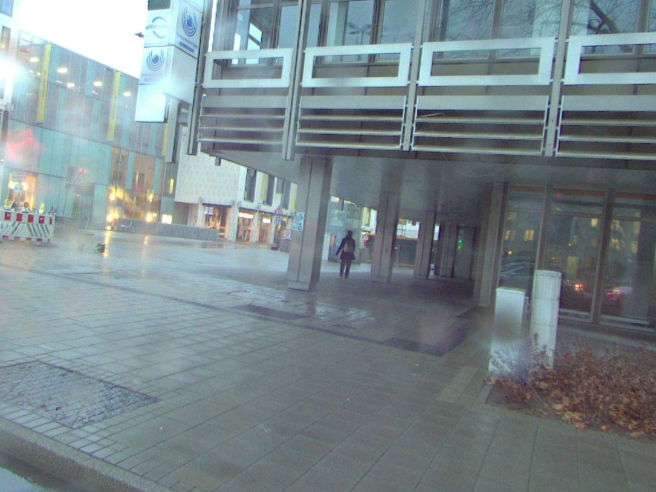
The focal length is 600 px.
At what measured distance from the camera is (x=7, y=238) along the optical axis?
18.1 meters

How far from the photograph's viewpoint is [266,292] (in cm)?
1328

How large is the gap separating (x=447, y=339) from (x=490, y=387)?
110 inches

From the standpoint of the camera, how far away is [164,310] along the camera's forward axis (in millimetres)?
8745

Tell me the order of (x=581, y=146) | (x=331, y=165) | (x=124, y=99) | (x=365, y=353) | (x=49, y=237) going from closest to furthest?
(x=365, y=353) < (x=581, y=146) < (x=331, y=165) < (x=49, y=237) < (x=124, y=99)

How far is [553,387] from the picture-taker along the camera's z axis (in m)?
7.42

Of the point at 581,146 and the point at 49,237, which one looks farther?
the point at 49,237

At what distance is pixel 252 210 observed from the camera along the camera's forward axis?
253 ft

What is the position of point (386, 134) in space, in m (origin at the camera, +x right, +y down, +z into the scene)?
(1.12, -2.13, 12.12)

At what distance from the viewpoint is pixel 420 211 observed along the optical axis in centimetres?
3048

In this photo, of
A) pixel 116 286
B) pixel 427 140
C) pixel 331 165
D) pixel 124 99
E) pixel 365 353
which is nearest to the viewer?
pixel 365 353

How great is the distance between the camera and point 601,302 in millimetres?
14815

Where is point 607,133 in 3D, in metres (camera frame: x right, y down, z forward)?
(5.07, -1.99, 11.96)

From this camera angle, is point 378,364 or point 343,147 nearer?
point 378,364

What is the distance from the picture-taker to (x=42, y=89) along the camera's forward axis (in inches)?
2204

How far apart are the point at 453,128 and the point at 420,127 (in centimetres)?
66

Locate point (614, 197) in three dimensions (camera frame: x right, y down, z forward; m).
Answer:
(6.39, -1.06, 14.77)

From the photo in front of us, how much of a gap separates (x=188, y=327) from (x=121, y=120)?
6496cm

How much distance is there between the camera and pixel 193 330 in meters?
7.56

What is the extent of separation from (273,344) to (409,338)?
2.87 m

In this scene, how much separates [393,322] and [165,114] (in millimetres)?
8801

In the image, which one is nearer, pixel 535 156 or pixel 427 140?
pixel 535 156

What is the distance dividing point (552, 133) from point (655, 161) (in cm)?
160
